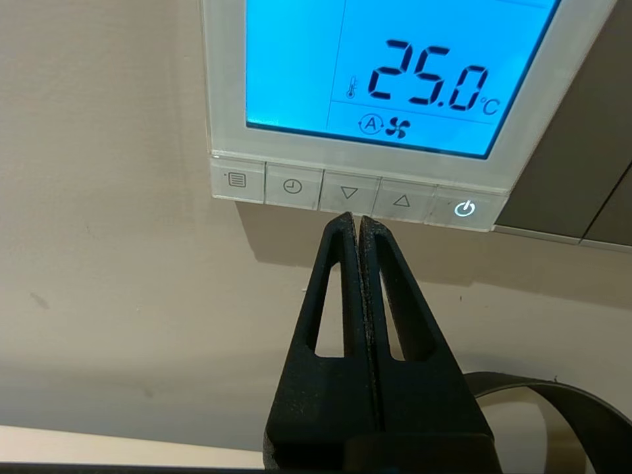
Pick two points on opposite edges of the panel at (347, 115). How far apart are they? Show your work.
True size ≈ 8.5 cm
Edge pixels: (209, 115), (552, 115)
Apparent size = 552 − 209 = 343 px
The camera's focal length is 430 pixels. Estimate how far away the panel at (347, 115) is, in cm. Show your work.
Distance = focal length × true size ÷ apparent size = 430 × 8.5 ÷ 343 = 10.7 cm
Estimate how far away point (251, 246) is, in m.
0.16
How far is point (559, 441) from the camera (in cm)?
27.2
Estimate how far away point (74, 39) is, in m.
0.11
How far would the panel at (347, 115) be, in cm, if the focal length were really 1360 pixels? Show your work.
Distance = focal length × true size ÷ apparent size = 1360 × 8.5 ÷ 343 = 33.7 cm
